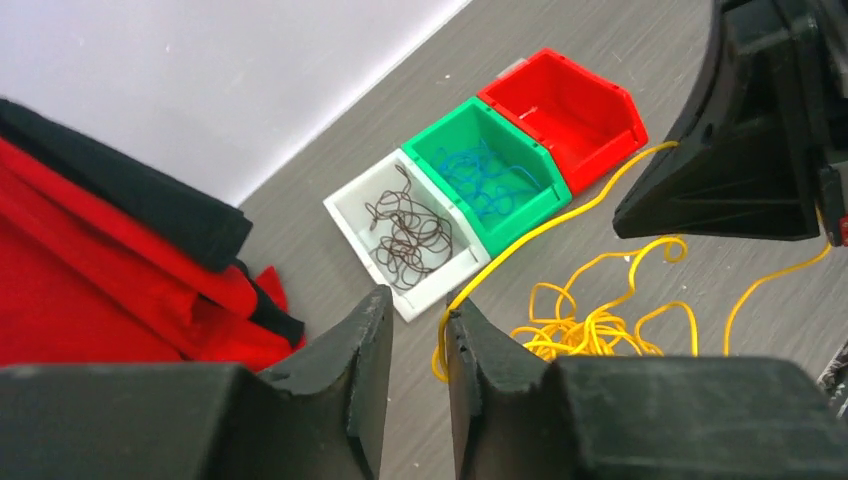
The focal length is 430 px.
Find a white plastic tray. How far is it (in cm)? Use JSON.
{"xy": [381, 179], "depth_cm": 55.3}
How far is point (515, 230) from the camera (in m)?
0.494
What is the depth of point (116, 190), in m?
0.300
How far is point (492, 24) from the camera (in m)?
0.752
